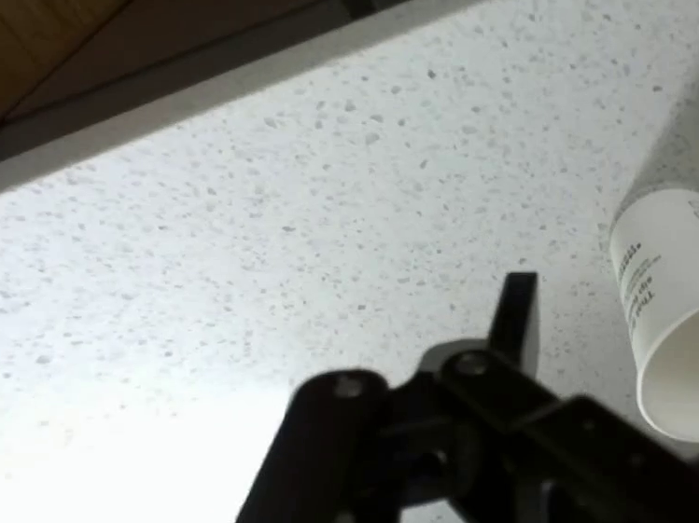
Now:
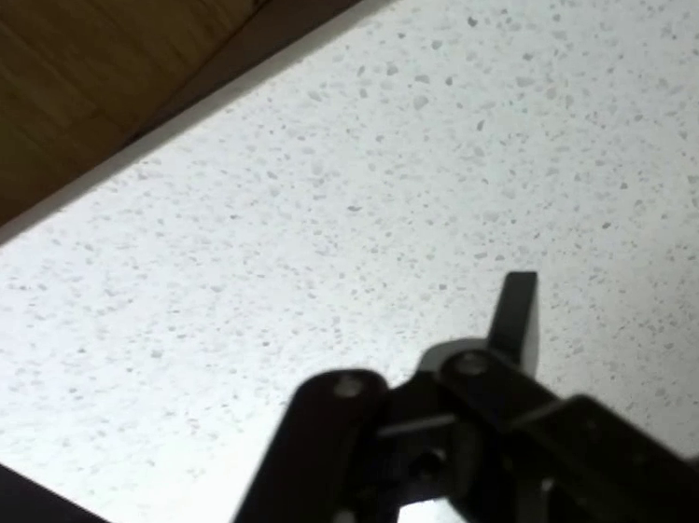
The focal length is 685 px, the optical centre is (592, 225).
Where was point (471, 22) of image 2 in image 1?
[431, 75]
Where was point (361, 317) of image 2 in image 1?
[275, 332]
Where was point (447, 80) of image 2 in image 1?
[400, 122]
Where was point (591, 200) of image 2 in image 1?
[512, 238]
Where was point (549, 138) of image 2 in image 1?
[483, 180]
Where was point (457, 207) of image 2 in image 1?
[389, 235]
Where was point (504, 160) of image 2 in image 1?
[440, 196]
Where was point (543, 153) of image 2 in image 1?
[476, 193]
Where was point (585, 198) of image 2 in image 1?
[507, 235]
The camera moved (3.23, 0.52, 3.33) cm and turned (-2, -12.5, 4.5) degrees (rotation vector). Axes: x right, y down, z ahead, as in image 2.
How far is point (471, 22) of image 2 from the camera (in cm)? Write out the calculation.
In image 1: (431, 75)
Lens distortion: small
Corrected for the turn = (431, 75) rotated by (2, 12.5, -4.5) degrees = (571, 61)
Parallax in x = 571 - 471 = 100 px
Pixels from centre = 571 - 592 = -21 px
Depth = (focal length * move right - pixels from centre * move ahead) / parallax = (685 * 3.23 - (-21) * 3.33) / 100 = (2212.55 - (-69.93)) / 100 = 2282.48 / 100 = 22.8 cm
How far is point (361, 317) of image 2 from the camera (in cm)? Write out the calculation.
In image 1: (275, 332)
Lens distortion: small
Corrected for the turn = (275, 332) rotated by (2, 12.5, -4.5) degrees = (451, 318)
Parallax in x = 451 - 361 = 90 px
Pixels from centre = 451 - 592 = -141 px
Depth = (focal length * move right - pixels from centre * move ahead) / parallax = (685 * 3.23 - (-141) * 3.33) / 90 = (2212.55 - (-469.53)) / 90 = 2682.08 / 90 = 29.8 cm
